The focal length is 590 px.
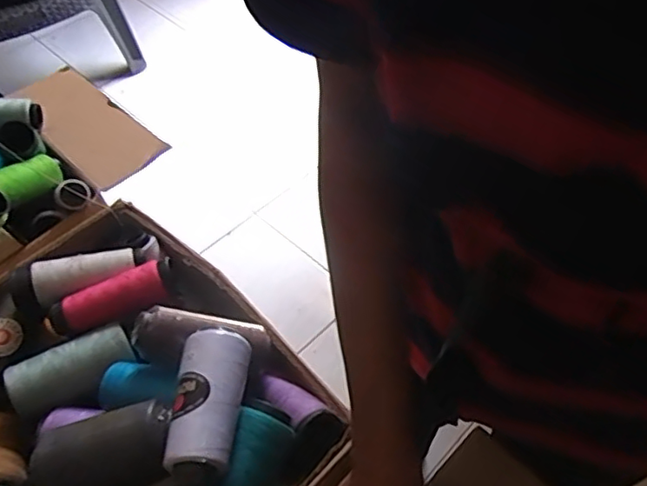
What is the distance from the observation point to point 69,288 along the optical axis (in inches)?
22.35

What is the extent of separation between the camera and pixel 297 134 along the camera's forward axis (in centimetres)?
225.8

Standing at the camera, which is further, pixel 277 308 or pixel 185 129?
pixel 185 129

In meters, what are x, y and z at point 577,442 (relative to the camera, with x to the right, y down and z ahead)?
(0.195, 0.152, 0.435)

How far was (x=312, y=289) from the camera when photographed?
4.890ft

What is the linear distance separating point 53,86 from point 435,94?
0.743m

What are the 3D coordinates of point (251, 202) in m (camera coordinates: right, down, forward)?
(-0.253, -0.145, 2.109)

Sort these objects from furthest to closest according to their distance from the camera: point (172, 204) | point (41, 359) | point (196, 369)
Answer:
point (172, 204), point (41, 359), point (196, 369)

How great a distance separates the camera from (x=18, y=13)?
1.628 metres

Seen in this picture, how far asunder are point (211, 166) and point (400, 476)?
1.777 m

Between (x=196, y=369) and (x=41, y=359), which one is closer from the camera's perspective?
(x=196, y=369)

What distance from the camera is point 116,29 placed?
188.3cm

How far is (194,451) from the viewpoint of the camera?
1.348 feet

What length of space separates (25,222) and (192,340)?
1.301 ft

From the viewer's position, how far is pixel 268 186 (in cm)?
215.2

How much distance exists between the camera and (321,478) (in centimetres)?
47.4

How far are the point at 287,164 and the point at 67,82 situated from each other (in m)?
1.368

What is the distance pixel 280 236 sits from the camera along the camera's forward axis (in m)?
1.553

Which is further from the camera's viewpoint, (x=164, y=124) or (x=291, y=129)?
(x=291, y=129)

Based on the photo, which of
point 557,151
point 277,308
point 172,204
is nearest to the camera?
point 557,151

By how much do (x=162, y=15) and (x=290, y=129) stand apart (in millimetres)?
584

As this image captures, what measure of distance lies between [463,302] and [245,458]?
0.203m

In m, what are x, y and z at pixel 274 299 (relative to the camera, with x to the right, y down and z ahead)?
(-0.116, 0.137, 1.434)
